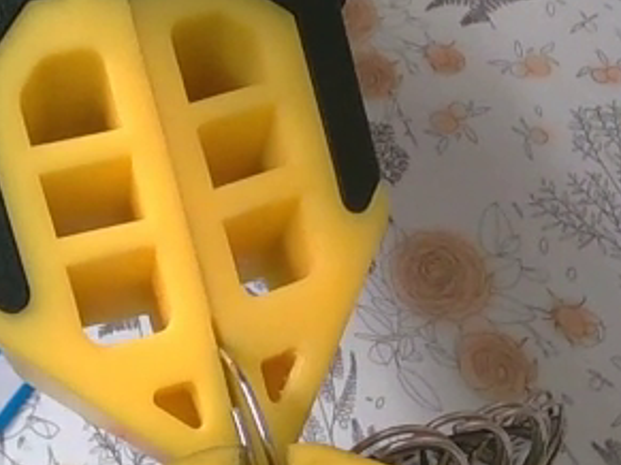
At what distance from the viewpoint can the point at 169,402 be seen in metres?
0.10

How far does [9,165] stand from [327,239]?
40 mm

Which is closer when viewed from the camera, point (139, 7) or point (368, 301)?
point (139, 7)

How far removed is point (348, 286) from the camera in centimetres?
10.7

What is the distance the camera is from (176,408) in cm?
10.2

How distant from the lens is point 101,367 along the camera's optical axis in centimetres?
9.6

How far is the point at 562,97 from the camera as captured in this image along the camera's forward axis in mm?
392

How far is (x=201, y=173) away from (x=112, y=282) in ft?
0.06

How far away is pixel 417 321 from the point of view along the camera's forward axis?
327 millimetres

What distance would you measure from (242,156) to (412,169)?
259mm

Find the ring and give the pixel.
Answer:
(466, 446)

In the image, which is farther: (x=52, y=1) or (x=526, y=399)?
(x=526, y=399)

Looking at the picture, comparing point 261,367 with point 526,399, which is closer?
point 261,367

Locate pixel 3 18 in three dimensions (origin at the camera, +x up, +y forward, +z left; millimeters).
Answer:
(25, 93, 36)

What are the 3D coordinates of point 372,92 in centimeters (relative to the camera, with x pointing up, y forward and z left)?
(6.5, 38.4, -2.8)

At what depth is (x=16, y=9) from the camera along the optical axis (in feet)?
0.31

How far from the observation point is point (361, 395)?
31.0 centimetres

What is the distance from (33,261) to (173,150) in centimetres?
2.1
